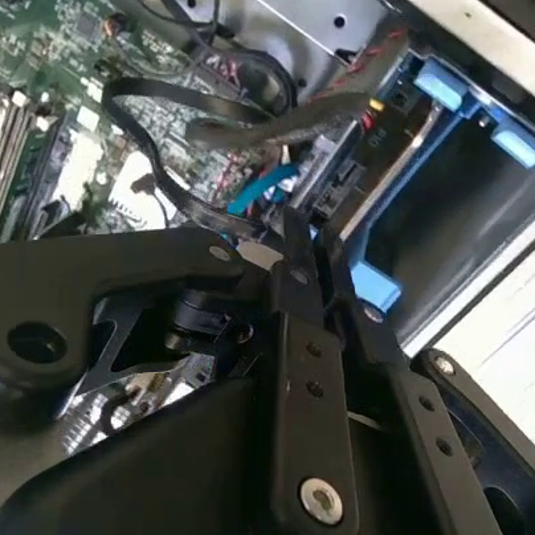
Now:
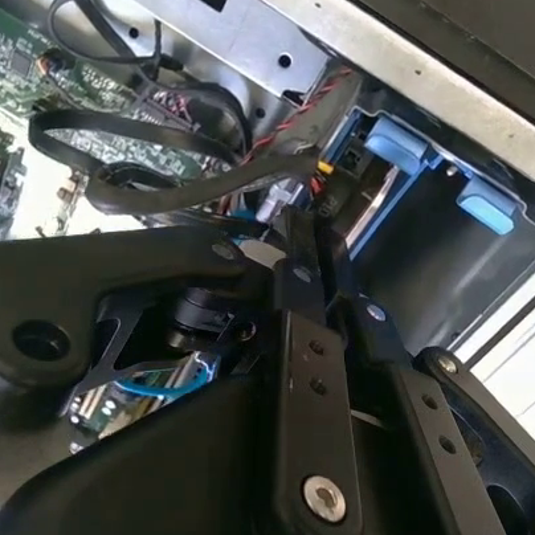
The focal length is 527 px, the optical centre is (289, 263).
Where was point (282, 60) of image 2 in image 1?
[337, 20]
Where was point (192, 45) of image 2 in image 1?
[246, 14]
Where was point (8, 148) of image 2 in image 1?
[66, 105]
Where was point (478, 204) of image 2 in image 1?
[510, 137]
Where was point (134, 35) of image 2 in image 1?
[192, 4]
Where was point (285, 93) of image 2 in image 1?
[337, 51]
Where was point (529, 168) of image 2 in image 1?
out of view
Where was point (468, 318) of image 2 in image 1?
[492, 248]
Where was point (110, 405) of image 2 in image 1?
hidden
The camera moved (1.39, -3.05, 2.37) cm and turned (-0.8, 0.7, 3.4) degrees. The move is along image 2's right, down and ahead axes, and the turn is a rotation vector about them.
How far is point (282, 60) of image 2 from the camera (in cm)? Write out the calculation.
In image 1: (337, 20)
Lens distortion: small
Without the rotation = (337, 20) rotated by (0.8, -0.7, -3.4) degrees = (316, 9)
Parallax in y = 9 - 60 = -51 px
Pixels from centre = 9 - 263 = -254 px
Depth = (focal length * move down - pixels from centre * move ahead) / parallax = (527 * (-3.05) - (-254) * 2.37) / (-51) = (-1607.35 - (-601.98)) / (-51) = -1005.37 / (-51) = 19.7 cm
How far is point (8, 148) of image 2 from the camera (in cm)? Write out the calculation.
In image 1: (66, 105)
Lens distortion: small
Without the rotation = (66, 105) rotated by (0.8, -0.7, -3.4) degrees = (48, 110)
Parallax in x = 48 - 8 = 40 px
Pixels from centre = 48 - 289 = -241 px
Depth = (focal length * move right - pixels from centre * move ahead) / parallax = (527 * 1.39 - (-241) * 2.37) / 40 = (732.53 - (-571.17)) / 40 = 1303.7 / 40 = 32.6 cm
